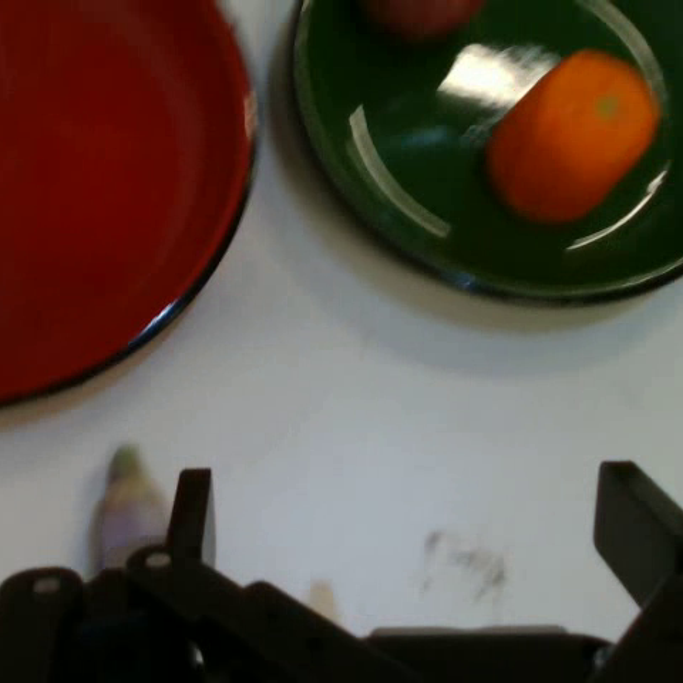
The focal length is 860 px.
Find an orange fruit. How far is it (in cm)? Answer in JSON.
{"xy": [568, 134], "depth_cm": 37.2}
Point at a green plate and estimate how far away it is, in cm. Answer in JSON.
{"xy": [383, 158], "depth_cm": 40.8}
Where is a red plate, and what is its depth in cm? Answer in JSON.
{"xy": [41, 212], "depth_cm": 38.7}
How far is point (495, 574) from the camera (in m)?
0.355
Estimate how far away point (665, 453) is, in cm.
37.5
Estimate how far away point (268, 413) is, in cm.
37.0
